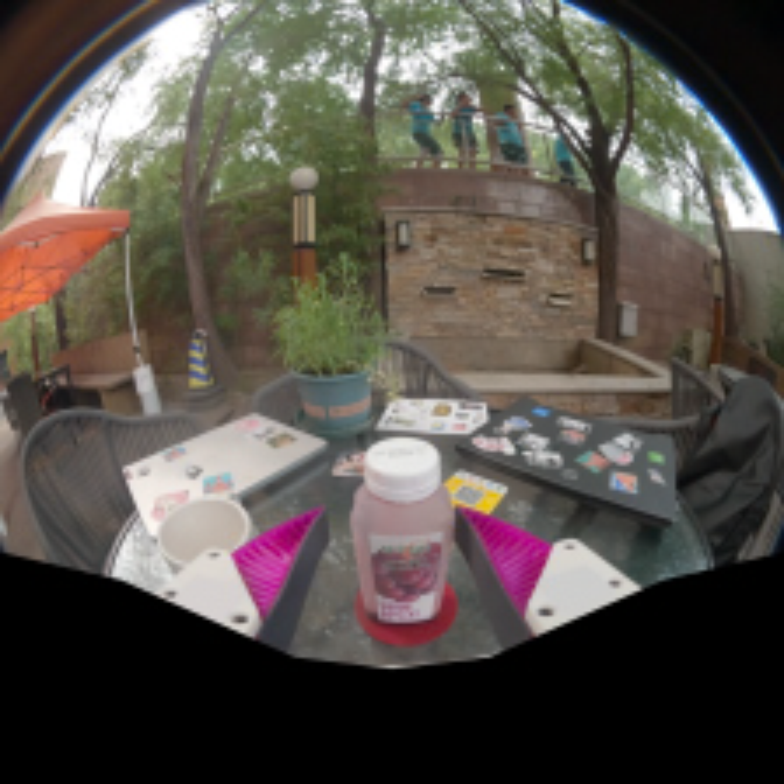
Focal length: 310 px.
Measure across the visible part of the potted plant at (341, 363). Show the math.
Actual span: about 26.3 cm
Opposite edges: (310, 284), (364, 421)
Span in pixels = sqrt((364 - 310)^2 + (421 - 284)^2) = 147 px
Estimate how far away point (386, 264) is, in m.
3.109
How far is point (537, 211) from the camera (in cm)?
289.6
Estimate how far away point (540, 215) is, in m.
2.907
